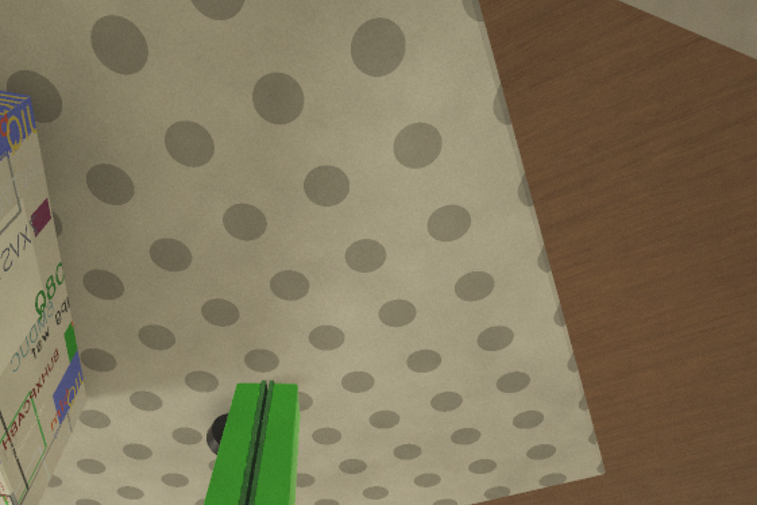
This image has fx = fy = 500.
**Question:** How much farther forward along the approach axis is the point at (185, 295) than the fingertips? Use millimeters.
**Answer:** Approximately 58 mm.

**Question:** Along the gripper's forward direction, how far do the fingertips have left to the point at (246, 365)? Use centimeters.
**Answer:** Approximately 6.0 cm.

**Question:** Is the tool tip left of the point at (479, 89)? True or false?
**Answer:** True.

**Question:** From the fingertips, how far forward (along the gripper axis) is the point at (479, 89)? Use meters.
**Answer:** Approximately 0.060 m.

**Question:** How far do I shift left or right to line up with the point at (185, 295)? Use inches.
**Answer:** 1.6 in to the left.

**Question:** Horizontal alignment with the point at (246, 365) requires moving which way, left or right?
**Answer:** Left.

